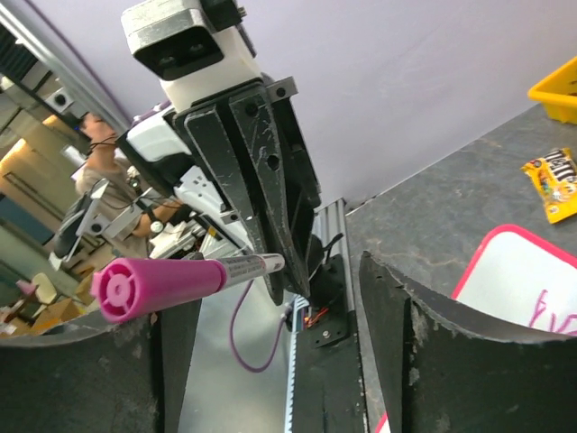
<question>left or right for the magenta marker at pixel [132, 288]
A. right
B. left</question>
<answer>B</answer>
